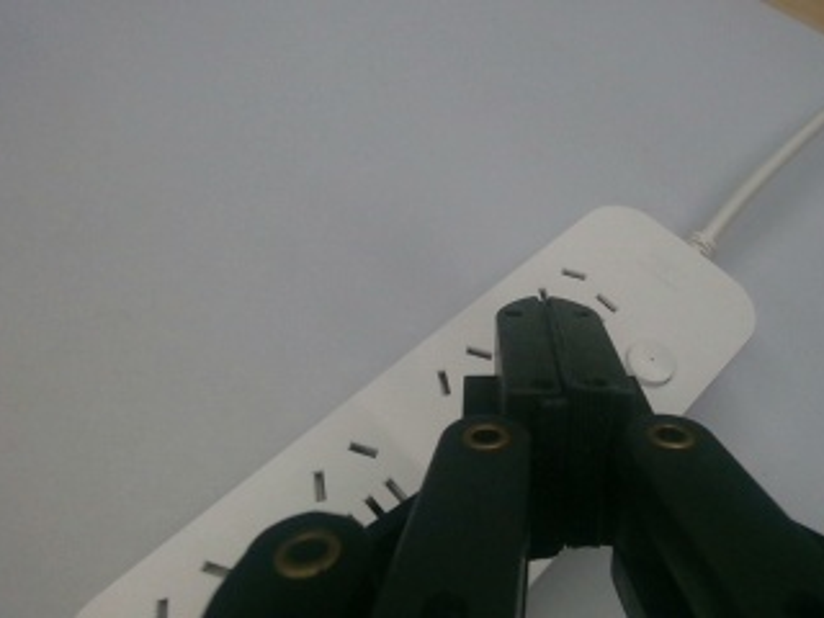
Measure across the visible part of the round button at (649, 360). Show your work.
Actual size ≈ 1.3 cm
Edges: (635, 346), (668, 379)
Size in pixels = sqrt((668 - 635)^2 + (379 - 346)^2) = 47 px
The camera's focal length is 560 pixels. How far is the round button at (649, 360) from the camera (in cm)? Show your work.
Depth = focal length * actual size / size in pixels = 560 * 1.3 / 47 = 15.5 cm
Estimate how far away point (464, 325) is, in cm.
16.7
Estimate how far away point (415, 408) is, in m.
0.153
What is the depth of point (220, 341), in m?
0.194
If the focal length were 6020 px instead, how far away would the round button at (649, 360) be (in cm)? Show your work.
Depth = focal length * actual size / size in pixels = 6020 * 1.3 / 47 = 166.5 cm
